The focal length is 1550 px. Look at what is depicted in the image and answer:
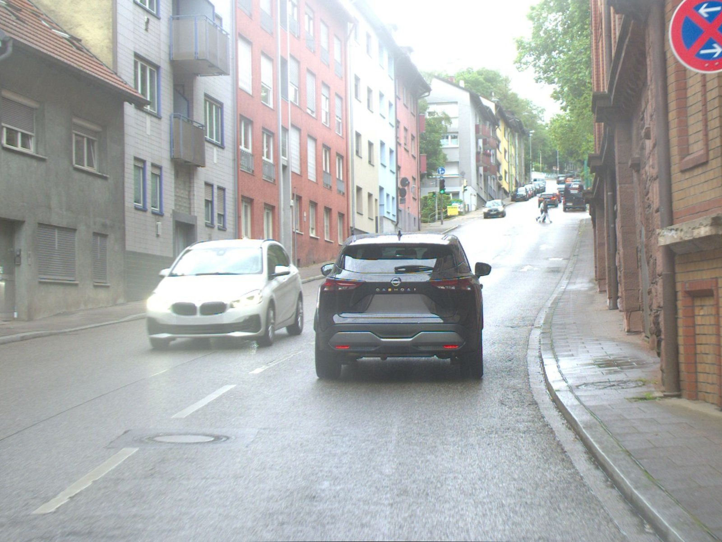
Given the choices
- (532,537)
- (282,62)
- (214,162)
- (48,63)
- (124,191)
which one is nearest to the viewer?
(532,537)

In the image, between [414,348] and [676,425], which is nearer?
[676,425]

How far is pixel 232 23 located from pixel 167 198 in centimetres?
978

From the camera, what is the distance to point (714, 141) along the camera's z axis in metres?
12.7

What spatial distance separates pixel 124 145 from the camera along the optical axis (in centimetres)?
3798

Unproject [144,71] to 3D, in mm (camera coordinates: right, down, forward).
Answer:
(-5599, -5121, 40030)

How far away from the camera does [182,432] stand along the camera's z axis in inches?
493

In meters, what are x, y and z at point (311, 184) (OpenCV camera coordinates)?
(-1.99, -3.41, 61.63)

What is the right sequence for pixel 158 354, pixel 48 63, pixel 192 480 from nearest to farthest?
pixel 192 480
pixel 158 354
pixel 48 63

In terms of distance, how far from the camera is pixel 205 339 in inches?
883

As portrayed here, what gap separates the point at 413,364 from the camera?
15749 millimetres

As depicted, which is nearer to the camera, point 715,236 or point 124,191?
point 715,236

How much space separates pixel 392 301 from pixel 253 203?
36016 mm

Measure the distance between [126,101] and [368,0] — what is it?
3802 cm

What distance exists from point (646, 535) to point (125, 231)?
30550mm

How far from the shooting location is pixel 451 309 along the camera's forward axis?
15697mm

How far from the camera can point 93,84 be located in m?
35.8

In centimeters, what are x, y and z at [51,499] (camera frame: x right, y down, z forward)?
(-187, 137, 938)

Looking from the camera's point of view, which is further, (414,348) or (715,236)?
(414,348)

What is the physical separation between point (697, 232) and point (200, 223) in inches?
1361

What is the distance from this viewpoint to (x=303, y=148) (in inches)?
2366

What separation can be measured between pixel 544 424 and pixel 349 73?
59.1 metres

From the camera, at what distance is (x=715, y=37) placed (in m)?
10.8
